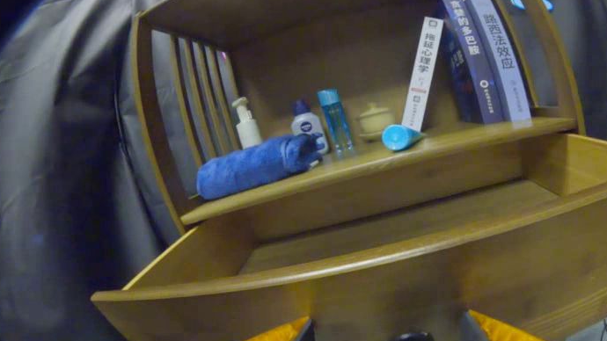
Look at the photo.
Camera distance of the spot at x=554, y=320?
100 millimetres
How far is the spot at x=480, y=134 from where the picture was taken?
276 millimetres
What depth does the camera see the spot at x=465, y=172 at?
383 millimetres
